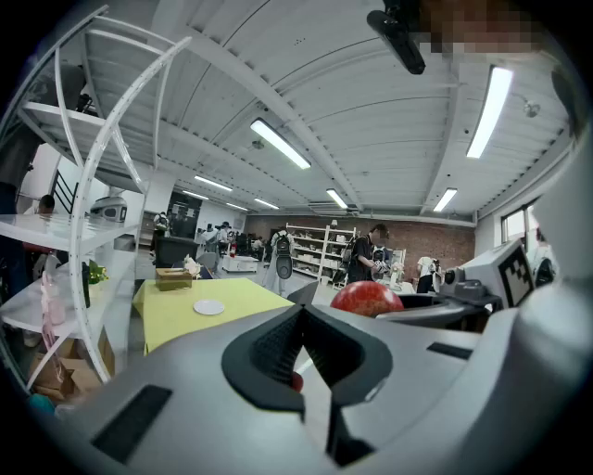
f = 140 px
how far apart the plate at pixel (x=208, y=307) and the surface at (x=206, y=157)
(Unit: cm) 386cm
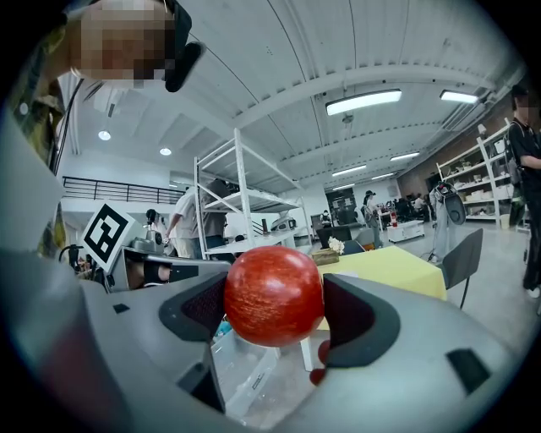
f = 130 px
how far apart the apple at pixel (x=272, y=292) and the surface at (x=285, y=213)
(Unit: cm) 282cm
